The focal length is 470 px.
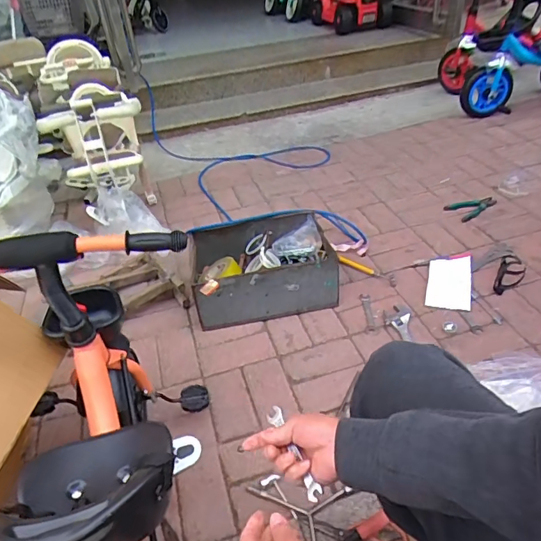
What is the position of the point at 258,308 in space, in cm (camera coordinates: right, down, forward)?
(-3.4, 10.3, 128.4)

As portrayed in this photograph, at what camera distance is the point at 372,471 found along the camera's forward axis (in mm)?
466

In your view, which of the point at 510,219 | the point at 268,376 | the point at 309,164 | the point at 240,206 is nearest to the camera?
the point at 268,376

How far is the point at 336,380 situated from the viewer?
3.754 feet

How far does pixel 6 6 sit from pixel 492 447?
2.419m

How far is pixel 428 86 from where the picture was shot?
2.278m

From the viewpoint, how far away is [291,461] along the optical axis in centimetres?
52.6

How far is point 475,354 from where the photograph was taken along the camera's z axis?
119.7cm

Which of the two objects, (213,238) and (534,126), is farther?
(534,126)

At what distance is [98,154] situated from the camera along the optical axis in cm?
146.1

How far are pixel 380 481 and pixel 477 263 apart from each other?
108.6 cm

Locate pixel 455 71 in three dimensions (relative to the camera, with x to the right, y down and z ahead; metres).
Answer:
(0.853, -0.919, 2.190)

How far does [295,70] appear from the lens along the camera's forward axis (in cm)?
235.2

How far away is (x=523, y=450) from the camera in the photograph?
1.321 ft

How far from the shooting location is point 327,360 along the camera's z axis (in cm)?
119.2

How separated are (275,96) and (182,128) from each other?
1.788 ft

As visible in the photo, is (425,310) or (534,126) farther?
(534,126)

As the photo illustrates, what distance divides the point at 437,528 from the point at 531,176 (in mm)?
1492

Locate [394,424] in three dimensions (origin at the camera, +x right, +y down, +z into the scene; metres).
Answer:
(0.126, 0.157, 0.482)

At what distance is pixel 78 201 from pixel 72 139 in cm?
47.3

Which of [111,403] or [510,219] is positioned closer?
[111,403]

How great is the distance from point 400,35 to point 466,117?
20.01 inches

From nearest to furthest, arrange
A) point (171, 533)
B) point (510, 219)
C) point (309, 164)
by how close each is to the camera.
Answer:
point (171, 533) → point (510, 219) → point (309, 164)
